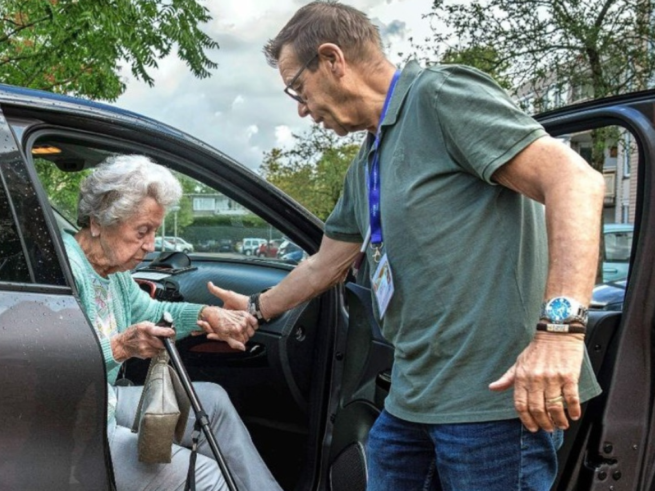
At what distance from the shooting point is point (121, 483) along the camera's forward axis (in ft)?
7.48

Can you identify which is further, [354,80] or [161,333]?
[161,333]

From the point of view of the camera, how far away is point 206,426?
226 cm

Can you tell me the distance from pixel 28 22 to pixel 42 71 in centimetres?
43

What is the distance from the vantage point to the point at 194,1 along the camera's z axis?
24.1 ft

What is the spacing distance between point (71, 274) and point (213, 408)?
98cm

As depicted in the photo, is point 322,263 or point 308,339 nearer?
point 322,263

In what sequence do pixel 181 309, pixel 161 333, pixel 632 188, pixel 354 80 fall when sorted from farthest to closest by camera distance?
1. pixel 632 188
2. pixel 181 309
3. pixel 161 333
4. pixel 354 80

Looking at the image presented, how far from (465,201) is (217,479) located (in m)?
1.30

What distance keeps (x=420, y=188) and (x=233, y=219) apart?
49.4 inches

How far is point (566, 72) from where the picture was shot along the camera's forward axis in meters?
10.5

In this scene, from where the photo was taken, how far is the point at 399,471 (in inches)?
77.1

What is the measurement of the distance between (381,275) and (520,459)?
0.49m

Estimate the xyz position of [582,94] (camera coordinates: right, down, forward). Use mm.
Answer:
(3536, -2099, 11379)

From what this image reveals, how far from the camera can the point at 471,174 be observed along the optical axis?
5.48 feet

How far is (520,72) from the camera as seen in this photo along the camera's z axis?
35.1ft

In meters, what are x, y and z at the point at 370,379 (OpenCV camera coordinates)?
(0.13, 0.42, 2.53)

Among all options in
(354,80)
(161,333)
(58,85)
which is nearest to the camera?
(354,80)

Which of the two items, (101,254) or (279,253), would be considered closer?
(101,254)

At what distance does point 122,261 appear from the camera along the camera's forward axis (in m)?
2.56

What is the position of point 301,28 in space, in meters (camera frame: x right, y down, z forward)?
(-0.06, -0.53, 1.98)

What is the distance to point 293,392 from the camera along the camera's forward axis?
2.88m

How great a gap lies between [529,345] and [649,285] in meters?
0.70
